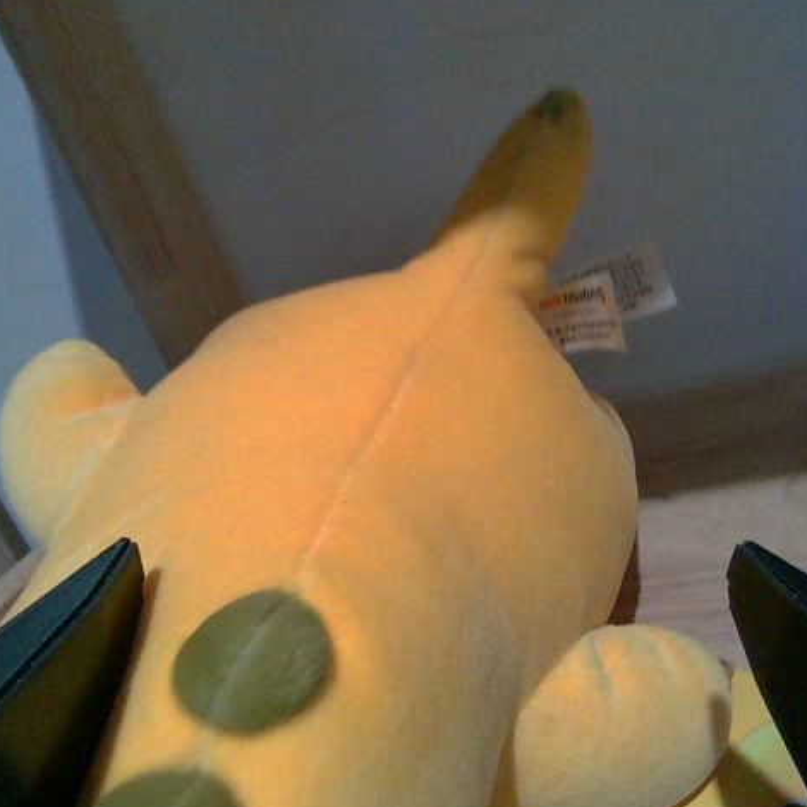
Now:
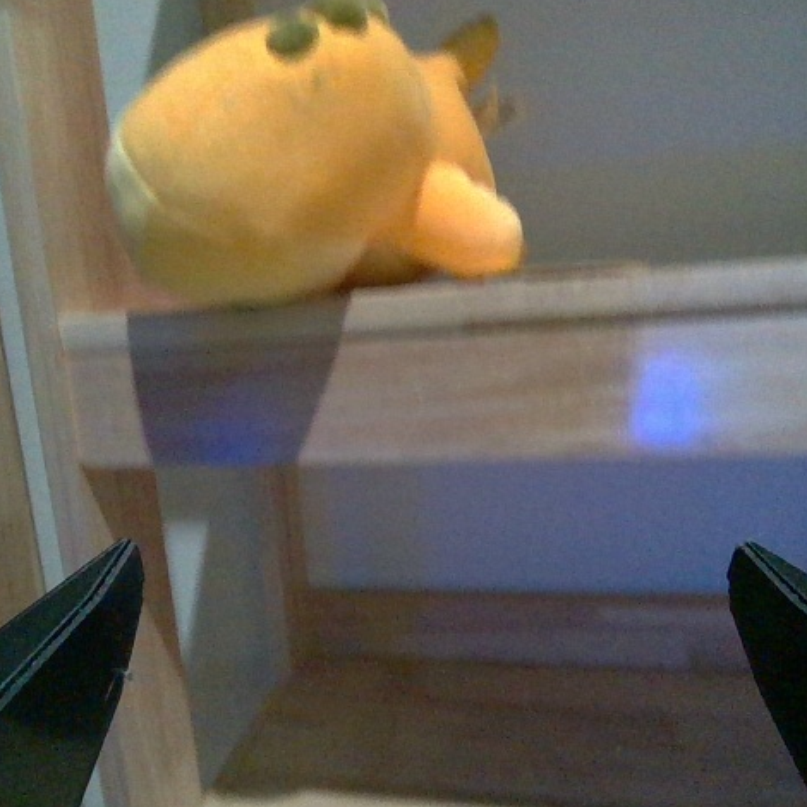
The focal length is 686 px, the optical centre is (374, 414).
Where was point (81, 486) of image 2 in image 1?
out of view
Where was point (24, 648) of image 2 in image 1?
on the gripper
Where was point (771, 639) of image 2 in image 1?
on the gripper
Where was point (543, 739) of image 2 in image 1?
out of view
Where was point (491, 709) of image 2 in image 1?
out of view
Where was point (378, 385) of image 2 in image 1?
out of view
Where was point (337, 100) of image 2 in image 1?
out of view
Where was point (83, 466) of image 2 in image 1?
out of view
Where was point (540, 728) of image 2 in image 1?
out of view
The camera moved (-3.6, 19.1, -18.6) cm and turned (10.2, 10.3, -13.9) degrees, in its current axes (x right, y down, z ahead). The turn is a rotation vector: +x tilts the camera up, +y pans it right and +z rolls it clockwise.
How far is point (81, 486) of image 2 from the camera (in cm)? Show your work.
In image 1: out of view, so can't triangulate
Depth by eye ≈ 32.0 cm
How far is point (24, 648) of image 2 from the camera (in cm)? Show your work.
In image 1: it moves with the camera, so can't triangulate
Depth by eye ≈ 7.6 cm
